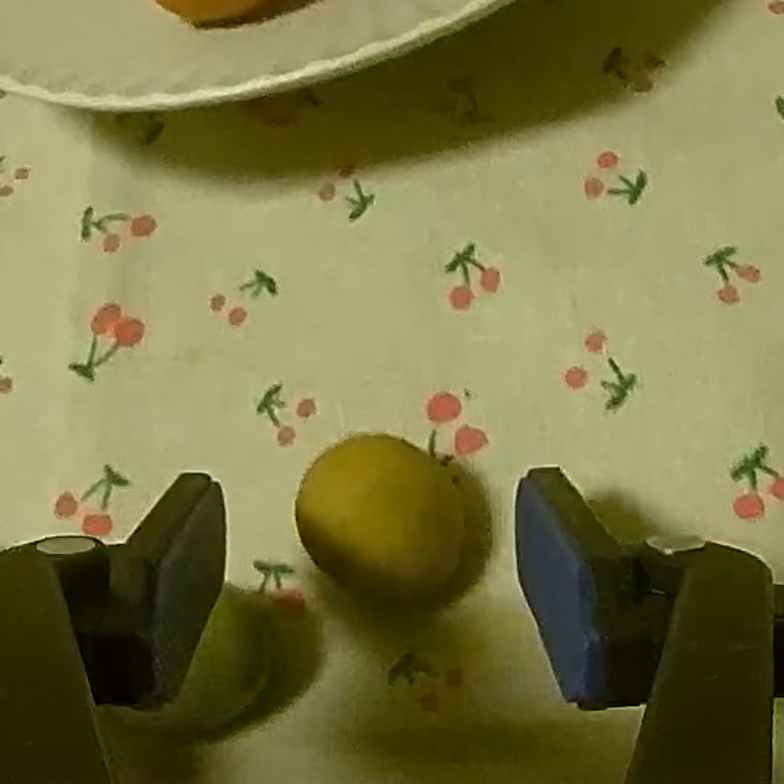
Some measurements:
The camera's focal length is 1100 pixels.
Q1. If a robot wrongly reported which side of the yellow-brown fruit near (381, 516) the green fruit near (230, 663) is on, what did it report, left or right?
A1. Right

Q2. To decrease the gap between the green fruit near (230, 663) and the yellow-brown fruit near (381, 516) by moving only the green fruit near (230, 663), do I sweep it left or right in the image?
A2. Right

